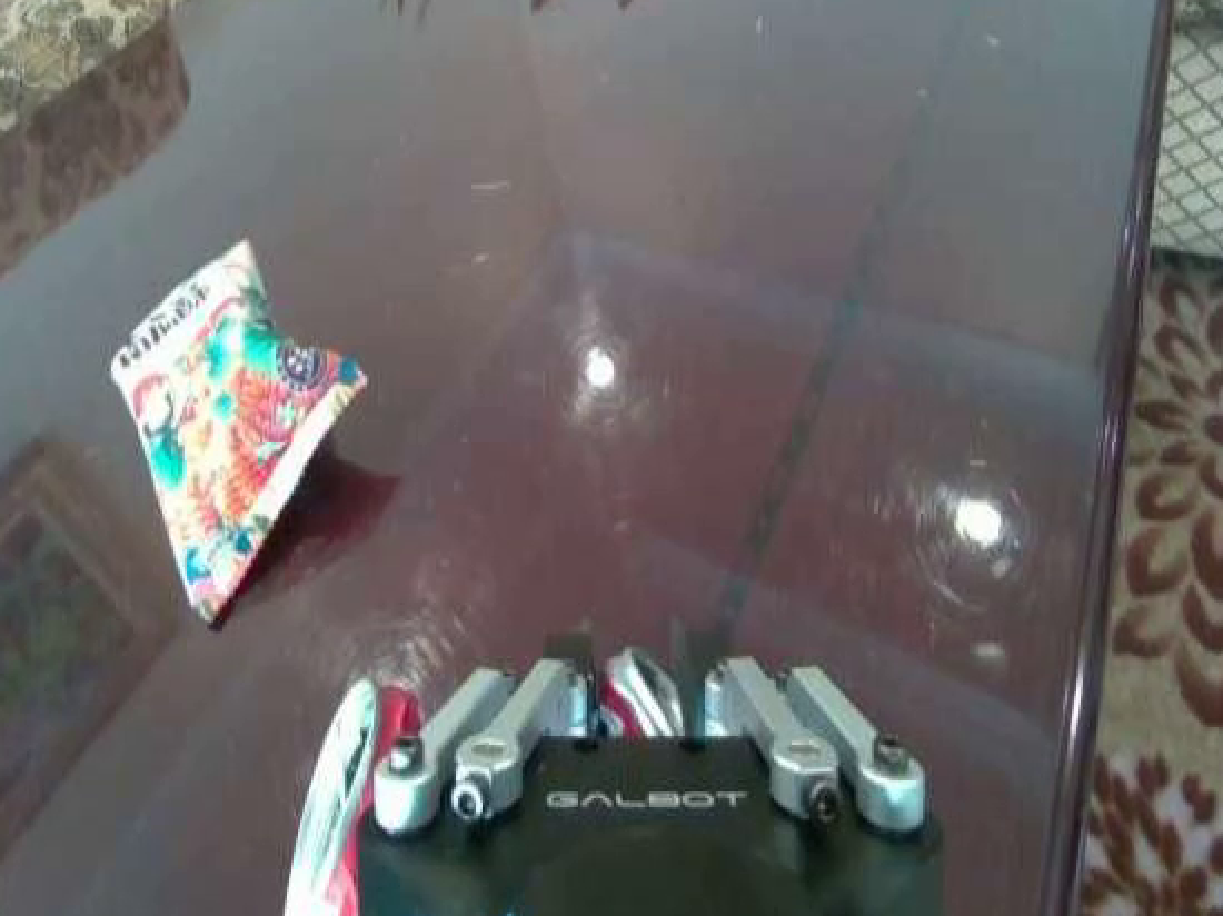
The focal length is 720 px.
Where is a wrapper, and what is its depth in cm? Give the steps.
Location: (234, 405)
Edges: (131, 336), (290, 494)
Size in pixels = √((290 - 131)² + (494 - 336)²) = 224 px
Actual size ≈ 9.2 cm
Distance from the camera = focal length · actual size / size in pixels = 720 · 9.2 / 224 = 29.6 cm
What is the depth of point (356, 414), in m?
0.35
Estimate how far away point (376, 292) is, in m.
0.40
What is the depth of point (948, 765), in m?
0.21
